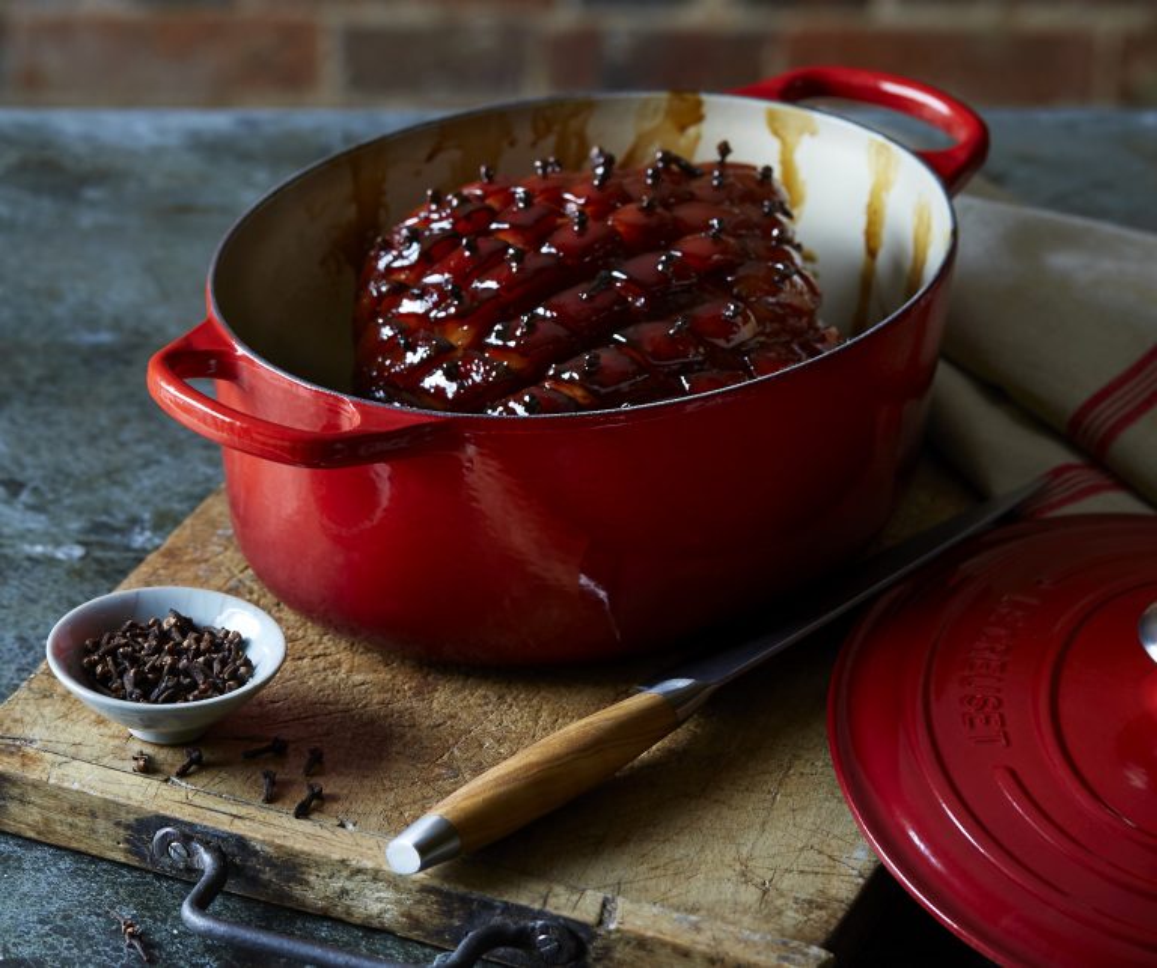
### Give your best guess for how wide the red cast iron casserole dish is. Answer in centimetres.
Looks like 26.7 centimeters.

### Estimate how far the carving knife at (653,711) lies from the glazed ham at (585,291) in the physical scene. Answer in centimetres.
Looks like 16.4 centimeters.

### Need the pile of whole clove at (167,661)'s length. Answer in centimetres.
Maybe 6.0 centimeters.

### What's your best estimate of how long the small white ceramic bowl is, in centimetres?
My estimate is 8.4 centimeters.

